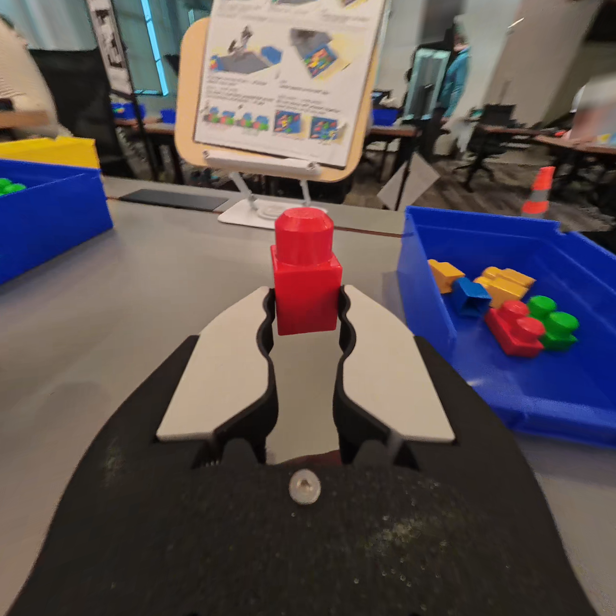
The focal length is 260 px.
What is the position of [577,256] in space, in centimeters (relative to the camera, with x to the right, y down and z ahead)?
(33.7, -6.5, 32.4)

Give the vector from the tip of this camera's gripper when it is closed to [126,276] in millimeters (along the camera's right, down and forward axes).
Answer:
(-270, -38, 241)

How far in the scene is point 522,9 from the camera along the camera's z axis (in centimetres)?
452.4

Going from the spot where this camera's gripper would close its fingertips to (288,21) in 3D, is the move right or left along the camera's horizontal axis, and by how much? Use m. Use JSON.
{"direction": "left", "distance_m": 0.031}

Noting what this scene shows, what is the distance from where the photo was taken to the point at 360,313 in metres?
0.104

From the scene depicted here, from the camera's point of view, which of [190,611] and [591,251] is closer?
[190,611]

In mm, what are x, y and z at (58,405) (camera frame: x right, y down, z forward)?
(-218, 85, 226)

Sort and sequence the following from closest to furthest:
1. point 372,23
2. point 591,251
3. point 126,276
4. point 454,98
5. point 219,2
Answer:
point 591,251, point 126,276, point 372,23, point 219,2, point 454,98

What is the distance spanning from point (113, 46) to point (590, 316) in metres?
1.550

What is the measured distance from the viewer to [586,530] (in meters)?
0.176

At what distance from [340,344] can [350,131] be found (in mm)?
457

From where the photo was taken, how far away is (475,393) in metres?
0.072

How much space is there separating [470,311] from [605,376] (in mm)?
137

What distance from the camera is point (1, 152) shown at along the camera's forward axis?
22.69 inches

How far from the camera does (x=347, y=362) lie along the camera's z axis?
0.269ft

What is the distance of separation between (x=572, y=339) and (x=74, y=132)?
6.576ft

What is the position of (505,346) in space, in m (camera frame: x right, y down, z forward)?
(0.226, 0.045, 0.296)

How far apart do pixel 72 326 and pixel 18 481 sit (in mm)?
171

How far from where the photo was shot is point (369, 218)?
0.631m

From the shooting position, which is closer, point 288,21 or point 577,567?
point 577,567

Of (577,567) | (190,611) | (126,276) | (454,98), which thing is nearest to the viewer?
(190,611)

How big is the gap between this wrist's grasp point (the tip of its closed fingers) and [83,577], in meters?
0.121

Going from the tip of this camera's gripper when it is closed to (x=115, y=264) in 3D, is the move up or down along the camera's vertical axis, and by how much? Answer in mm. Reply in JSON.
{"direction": "up", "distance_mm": 60}

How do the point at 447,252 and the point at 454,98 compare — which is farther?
the point at 454,98

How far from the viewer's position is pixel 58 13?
404.5 centimetres

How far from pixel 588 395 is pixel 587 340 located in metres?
0.065

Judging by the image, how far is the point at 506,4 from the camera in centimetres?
435.1
